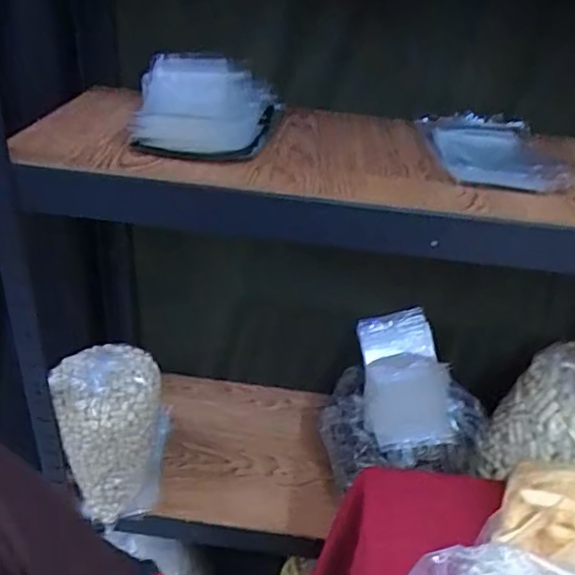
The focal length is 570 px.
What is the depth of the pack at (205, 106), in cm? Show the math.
Endpoints: (138, 108), (281, 108)
True size ≈ 16.5 cm
Apparent size = 281 - 138 = 143 px
Distance from the camera = focal length * true size / apparent size = 570 * 16.5 / 143 = 65.8 cm
